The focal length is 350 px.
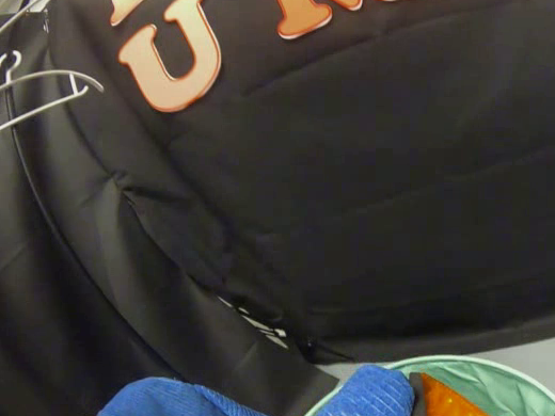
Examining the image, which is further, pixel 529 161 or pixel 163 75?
pixel 163 75

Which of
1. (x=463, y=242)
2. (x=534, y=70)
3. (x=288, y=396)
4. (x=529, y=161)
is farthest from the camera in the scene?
(x=288, y=396)

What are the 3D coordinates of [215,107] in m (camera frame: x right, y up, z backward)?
(-0.169, 0.277, -0.808)

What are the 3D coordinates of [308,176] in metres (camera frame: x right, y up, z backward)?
(0.073, 0.084, -0.807)

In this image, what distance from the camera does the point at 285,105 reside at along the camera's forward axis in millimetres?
740

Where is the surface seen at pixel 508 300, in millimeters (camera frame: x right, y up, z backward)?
(636, -299, -764)

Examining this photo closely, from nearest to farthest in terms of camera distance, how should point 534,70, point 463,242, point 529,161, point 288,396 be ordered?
point 534,70 < point 529,161 < point 463,242 < point 288,396

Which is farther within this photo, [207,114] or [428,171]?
[207,114]

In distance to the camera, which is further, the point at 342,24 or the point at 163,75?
the point at 163,75

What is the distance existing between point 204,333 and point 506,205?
3.162ft

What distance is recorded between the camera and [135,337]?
84.2 cm

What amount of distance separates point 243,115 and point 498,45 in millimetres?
589

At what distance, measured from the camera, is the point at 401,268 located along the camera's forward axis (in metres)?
0.837

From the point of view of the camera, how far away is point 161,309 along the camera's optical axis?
0.951m

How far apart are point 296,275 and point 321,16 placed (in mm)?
777

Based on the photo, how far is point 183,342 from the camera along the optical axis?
94.1cm

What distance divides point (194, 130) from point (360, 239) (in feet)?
1.768

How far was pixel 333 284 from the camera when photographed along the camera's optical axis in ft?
3.113

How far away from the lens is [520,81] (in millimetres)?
521

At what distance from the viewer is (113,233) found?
3.092 feet

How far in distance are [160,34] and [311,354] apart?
4.227 feet

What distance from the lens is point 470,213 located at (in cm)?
69.6

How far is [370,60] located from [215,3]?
1.379 ft
